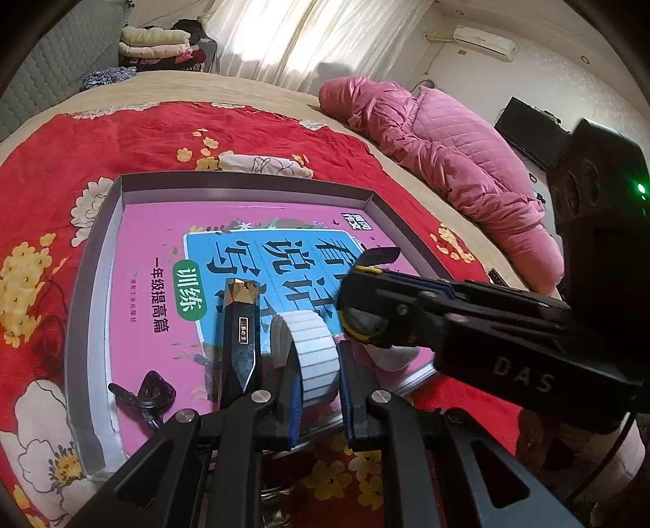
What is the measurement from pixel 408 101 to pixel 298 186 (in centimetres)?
90.2

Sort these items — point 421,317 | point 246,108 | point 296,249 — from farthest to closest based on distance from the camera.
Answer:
point 246,108 > point 296,249 > point 421,317

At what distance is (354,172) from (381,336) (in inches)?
15.06

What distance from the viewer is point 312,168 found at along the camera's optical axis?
1.245ft

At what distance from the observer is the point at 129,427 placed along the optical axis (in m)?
0.078

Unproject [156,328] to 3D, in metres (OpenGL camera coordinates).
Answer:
(-0.096, -0.026, -0.120)

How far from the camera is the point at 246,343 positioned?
0.385ft

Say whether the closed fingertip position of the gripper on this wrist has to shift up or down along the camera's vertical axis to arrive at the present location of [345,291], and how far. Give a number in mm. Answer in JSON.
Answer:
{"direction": "up", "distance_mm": 31}

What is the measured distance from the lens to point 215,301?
150 millimetres

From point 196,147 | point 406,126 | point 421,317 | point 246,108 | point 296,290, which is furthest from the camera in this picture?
point 406,126

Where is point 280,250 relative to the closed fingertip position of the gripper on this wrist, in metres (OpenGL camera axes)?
(-0.034, 0.063, -0.075)

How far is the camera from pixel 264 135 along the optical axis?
39.6 cm

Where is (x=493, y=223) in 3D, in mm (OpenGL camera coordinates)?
(523, 186, -614)

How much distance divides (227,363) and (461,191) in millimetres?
777

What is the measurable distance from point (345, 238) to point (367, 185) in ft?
0.688

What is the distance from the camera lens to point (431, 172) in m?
0.677

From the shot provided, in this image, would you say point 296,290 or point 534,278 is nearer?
point 296,290

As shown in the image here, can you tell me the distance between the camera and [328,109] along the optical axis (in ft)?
2.900

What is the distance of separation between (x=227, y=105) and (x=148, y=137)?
293 millimetres

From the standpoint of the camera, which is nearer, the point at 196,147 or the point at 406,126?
the point at 196,147

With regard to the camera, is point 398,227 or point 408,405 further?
point 398,227

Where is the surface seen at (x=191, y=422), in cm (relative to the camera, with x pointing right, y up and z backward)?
(-4.1, -4.3, -6.2)

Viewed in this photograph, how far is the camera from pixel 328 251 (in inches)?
9.09

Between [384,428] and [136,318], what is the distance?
0.463 ft

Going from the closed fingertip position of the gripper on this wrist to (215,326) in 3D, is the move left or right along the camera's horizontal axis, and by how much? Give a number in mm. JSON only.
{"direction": "left", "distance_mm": 64}

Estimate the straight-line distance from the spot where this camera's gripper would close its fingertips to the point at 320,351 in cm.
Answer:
3.3

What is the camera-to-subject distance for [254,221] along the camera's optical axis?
0.221 m
